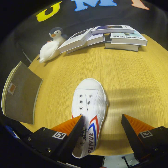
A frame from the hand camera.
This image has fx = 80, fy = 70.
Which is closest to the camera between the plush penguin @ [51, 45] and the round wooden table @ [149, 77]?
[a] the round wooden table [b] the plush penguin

a

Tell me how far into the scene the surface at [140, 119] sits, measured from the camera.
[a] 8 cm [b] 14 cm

b

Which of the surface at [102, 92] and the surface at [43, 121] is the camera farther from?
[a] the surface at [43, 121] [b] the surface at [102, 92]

a

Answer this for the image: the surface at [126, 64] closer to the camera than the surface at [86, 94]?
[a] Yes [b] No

b

